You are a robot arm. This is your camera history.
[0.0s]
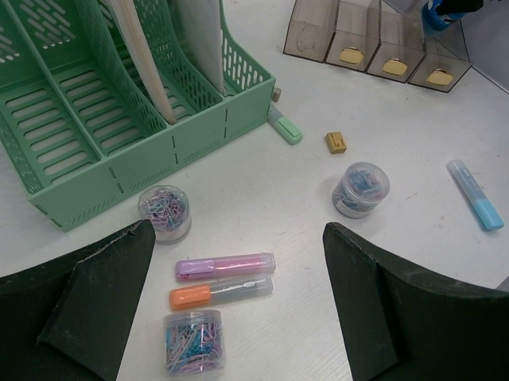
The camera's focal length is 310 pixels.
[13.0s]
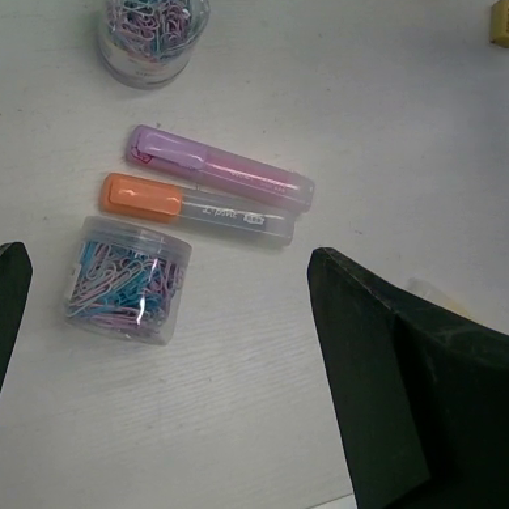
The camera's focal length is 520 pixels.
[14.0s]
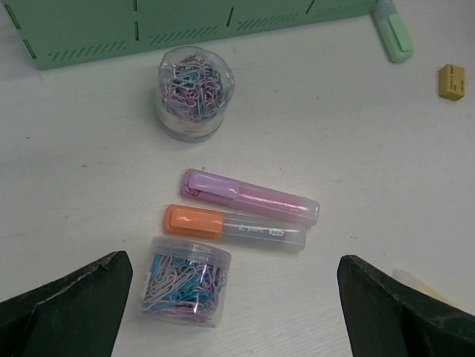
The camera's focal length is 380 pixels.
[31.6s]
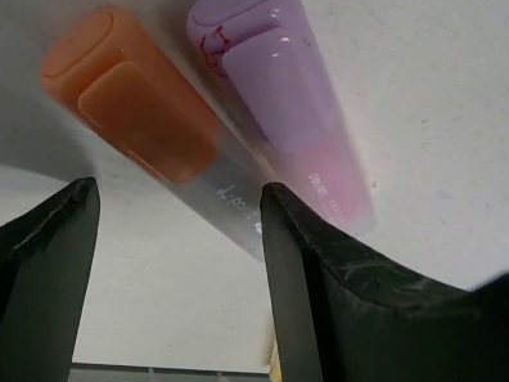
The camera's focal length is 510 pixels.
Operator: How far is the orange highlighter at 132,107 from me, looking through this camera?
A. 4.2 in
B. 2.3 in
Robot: A. 4.2 in
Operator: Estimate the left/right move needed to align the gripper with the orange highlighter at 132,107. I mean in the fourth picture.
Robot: left 0.3 in
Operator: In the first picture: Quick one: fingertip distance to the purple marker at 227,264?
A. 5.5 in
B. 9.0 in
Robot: B. 9.0 in
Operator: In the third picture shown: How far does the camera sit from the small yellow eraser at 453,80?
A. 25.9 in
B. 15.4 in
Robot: B. 15.4 in
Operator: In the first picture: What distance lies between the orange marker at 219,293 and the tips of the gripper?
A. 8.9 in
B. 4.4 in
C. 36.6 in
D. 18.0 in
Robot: A. 8.9 in
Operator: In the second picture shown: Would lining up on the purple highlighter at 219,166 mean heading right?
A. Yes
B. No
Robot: A. Yes
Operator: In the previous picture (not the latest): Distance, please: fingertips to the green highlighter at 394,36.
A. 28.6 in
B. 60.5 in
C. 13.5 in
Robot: C. 13.5 in
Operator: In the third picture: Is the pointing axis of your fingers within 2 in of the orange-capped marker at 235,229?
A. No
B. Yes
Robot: A. No
